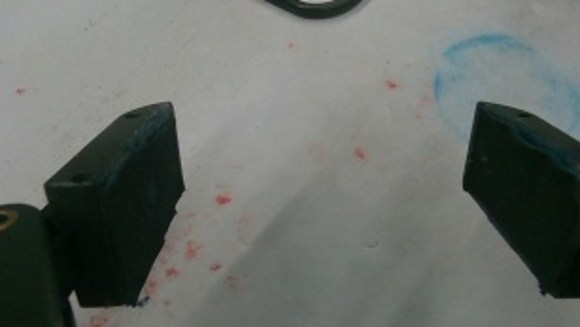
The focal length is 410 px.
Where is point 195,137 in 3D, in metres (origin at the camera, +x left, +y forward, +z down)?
(0.033, 0.143, -0.009)

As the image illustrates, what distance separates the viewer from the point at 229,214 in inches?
5.05

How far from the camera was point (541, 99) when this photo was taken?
13.0cm

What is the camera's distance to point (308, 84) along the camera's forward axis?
14.6 cm

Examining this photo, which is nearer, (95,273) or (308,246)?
(95,273)

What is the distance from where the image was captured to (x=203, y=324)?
11.5 cm

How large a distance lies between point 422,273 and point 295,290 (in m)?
0.035

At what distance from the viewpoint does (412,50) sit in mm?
146

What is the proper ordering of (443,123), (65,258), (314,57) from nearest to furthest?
(65,258)
(443,123)
(314,57)

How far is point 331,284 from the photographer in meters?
0.114

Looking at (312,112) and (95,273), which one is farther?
(312,112)

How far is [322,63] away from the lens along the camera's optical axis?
150mm

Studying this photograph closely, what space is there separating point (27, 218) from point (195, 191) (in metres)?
0.064

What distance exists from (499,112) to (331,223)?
0.055m

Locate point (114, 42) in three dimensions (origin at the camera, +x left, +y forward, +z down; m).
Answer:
(0.073, 0.171, -0.050)

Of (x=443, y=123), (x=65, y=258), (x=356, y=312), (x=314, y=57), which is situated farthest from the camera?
(x=314, y=57)

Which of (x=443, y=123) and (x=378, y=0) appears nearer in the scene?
(x=443, y=123)

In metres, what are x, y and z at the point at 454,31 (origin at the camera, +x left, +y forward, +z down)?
(-0.060, 0.147, -0.049)

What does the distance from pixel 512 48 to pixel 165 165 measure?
0.123m

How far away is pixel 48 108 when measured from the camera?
160 millimetres

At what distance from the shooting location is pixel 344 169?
0.424ft

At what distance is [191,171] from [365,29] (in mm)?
83

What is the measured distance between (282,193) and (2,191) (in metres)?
0.099
